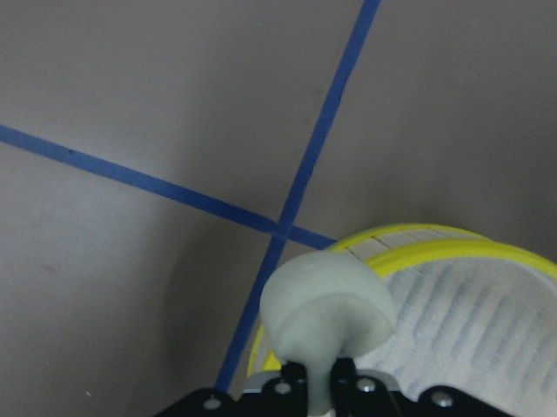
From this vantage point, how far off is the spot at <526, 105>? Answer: Close to 271 mm.
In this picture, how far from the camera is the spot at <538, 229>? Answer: Estimated at 280 mm.
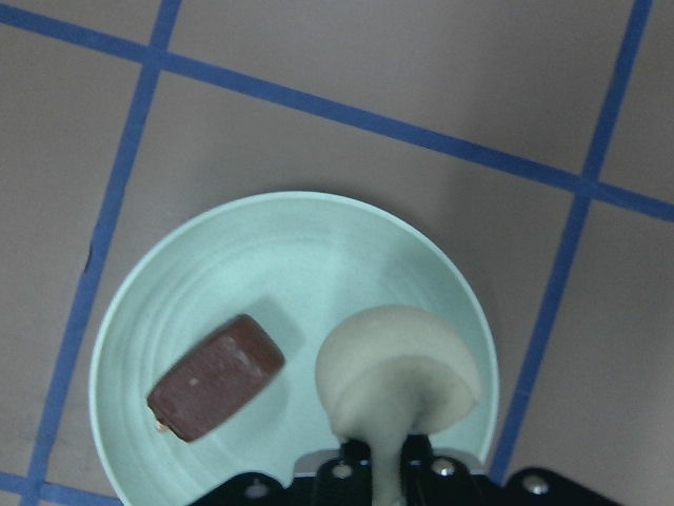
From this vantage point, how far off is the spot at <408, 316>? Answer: Close to 166 mm.
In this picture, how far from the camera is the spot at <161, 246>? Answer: Estimated at 231 mm.
